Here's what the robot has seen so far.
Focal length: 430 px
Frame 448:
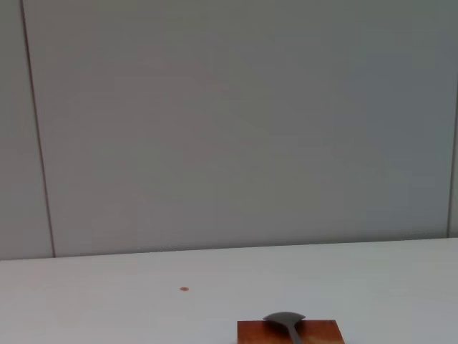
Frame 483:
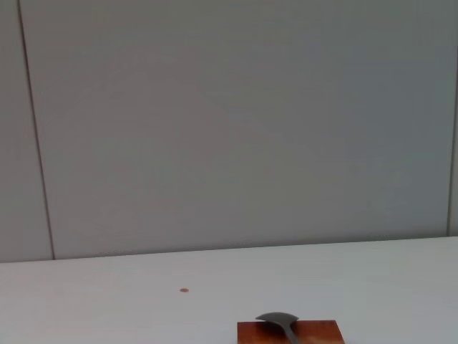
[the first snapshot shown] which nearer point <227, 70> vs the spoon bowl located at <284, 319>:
the spoon bowl located at <284, 319>
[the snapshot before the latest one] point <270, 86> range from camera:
40.7 centimetres
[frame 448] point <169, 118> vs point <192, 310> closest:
point <192, 310>
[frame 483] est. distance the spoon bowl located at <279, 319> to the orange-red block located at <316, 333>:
2.8 centimetres
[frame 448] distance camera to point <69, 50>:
39.2 centimetres
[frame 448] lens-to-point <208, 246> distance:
43.9 centimetres
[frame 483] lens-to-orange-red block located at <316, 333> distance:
24.9 centimetres
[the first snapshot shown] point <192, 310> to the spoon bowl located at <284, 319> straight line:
8.2 centimetres
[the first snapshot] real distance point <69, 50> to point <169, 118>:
10.6 centimetres
